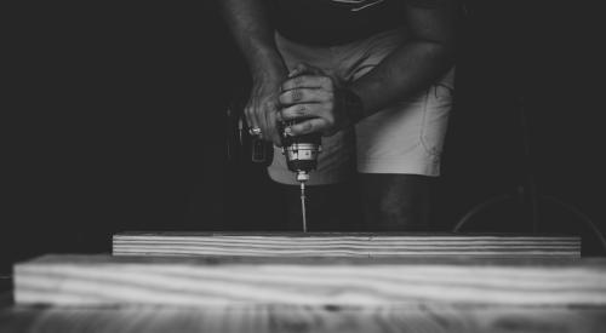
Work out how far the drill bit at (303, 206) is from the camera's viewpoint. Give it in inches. It's about 55.0 in away.
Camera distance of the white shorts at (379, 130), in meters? It's 1.667 m away.
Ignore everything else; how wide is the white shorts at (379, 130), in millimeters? 399 mm, roughly.
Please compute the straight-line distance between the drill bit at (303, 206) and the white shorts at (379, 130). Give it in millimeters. My estimate is 339 mm.
